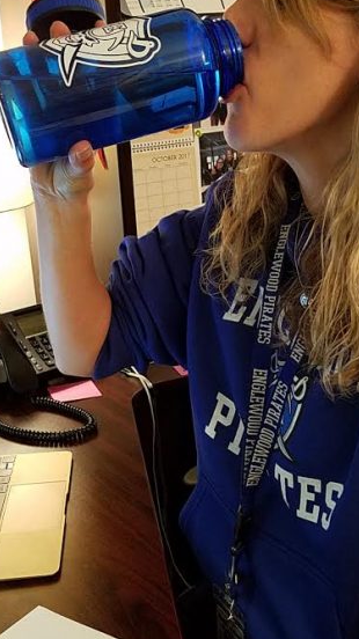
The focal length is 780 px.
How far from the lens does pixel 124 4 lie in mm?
1253

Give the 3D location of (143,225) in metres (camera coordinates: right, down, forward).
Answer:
(-0.06, -0.16, 1.36)

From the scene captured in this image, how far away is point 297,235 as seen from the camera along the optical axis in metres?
0.88

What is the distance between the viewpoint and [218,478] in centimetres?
94

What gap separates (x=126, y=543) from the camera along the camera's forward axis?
2.87 feet

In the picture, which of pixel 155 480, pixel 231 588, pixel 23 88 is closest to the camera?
pixel 23 88

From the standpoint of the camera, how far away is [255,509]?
0.87 m

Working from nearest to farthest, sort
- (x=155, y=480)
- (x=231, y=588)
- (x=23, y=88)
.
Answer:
1. (x=23, y=88)
2. (x=231, y=588)
3. (x=155, y=480)

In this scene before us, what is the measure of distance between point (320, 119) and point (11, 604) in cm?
57

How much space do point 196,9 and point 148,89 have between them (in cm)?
70

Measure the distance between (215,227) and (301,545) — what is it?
15.9 inches

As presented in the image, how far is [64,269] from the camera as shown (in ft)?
3.10

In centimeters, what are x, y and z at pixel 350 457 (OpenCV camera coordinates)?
(17, 14, 78)

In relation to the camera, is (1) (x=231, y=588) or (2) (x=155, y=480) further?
(2) (x=155, y=480)

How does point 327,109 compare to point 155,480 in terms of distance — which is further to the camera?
point 155,480

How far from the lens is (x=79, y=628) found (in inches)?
29.0

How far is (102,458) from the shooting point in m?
1.07

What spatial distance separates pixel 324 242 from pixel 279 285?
0.08 meters

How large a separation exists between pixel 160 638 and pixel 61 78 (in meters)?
0.52

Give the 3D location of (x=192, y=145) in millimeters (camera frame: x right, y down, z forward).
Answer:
(25, -314, 1435)

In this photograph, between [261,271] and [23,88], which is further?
[261,271]

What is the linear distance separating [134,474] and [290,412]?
0.29 meters

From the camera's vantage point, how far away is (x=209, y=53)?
75 centimetres
